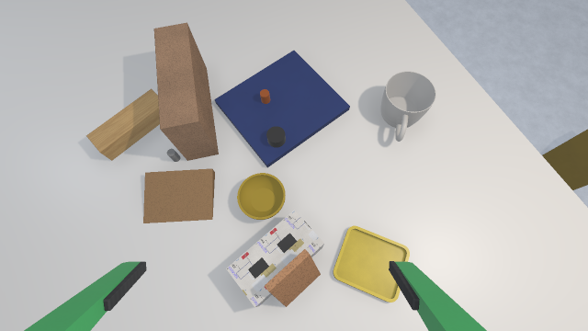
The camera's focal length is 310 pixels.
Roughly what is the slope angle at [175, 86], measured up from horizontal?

0°

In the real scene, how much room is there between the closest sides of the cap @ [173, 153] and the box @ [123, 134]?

3.1 in

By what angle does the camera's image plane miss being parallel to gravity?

68°

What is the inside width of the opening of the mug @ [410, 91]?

3.4 in

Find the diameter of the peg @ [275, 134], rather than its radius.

1.4 in

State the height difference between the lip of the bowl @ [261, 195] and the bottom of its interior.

1.0 in

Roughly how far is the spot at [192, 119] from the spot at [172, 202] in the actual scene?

6.6 in

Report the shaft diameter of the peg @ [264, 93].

0.7 in

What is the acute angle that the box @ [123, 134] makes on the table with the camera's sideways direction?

45°

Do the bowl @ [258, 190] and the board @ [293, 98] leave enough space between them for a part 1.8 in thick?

no

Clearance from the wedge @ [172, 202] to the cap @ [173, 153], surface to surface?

1.0 in

